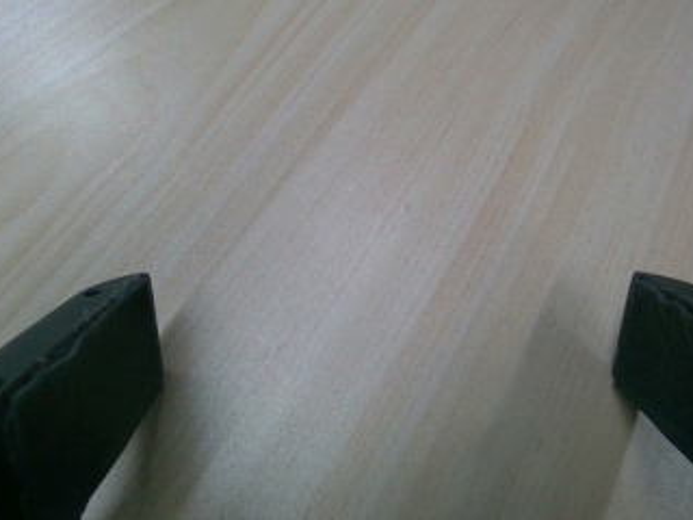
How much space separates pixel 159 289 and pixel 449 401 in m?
0.069

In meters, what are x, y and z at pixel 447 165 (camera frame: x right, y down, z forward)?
(0.026, -0.025, 0.124)

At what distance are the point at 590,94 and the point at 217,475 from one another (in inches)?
5.42

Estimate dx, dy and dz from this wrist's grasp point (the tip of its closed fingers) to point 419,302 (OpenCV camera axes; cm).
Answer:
(0.8, 0.2, -0.7)

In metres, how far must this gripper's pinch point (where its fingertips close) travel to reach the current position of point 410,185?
0.029

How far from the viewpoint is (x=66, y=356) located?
0.208 ft

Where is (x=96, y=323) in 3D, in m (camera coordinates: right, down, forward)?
(-0.038, 0.010, 0.070)

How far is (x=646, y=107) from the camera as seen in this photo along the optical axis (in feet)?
0.436

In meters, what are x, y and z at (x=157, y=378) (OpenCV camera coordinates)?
(-0.039, 0.024, 0.095)

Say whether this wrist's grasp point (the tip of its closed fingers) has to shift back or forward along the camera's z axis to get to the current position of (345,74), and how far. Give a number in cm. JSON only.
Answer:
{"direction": "forward", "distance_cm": 2.3}

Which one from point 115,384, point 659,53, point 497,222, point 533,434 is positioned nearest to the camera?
point 115,384

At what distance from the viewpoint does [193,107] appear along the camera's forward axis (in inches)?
5.17

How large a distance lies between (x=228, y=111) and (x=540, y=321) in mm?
98

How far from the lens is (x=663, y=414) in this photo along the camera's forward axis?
7.3cm

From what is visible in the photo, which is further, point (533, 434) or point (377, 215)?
point (377, 215)

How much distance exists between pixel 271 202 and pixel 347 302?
1.29 inches

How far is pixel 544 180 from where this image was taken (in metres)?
0.122

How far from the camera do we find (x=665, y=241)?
11.4cm

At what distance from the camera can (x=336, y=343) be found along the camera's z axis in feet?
0.337

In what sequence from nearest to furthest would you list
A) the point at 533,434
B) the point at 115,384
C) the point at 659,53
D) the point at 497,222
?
the point at 115,384, the point at 533,434, the point at 497,222, the point at 659,53

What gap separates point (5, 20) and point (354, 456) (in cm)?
16.6

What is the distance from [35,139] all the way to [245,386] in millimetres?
91

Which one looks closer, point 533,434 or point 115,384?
point 115,384

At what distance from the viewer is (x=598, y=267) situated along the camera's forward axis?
111 millimetres

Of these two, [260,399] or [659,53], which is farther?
[659,53]

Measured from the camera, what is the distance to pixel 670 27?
5.80 inches

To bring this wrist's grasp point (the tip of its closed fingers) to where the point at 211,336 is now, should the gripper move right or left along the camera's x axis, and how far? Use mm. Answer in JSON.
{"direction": "left", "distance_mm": 38}
